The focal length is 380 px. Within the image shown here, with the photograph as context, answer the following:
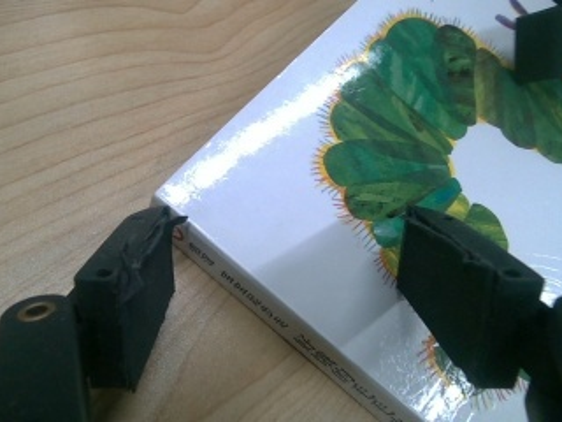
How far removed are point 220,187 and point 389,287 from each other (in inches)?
1.91

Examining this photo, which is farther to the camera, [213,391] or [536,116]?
[536,116]

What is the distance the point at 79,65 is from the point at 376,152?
0.343 feet

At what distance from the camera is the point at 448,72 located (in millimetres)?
145

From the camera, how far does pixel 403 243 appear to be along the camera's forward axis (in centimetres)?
9.6

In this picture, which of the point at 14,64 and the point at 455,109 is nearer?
the point at 14,64

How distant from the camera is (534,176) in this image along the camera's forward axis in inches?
5.61

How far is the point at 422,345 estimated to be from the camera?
0.10 metres

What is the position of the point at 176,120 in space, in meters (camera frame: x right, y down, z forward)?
(-0.038, -0.032, 0.134)

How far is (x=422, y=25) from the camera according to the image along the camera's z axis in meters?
0.15

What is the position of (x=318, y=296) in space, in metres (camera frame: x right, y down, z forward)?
(0.010, 0.023, 0.103)

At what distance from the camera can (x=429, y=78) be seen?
14.1 centimetres

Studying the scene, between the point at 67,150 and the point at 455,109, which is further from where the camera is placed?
the point at 455,109

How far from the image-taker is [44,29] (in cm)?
12.8

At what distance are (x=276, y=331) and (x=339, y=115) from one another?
0.06 metres

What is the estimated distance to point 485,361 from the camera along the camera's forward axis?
0.230ft

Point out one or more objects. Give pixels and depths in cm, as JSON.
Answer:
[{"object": "green caterpillar cover", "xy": [436, 176], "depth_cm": 12.5}]
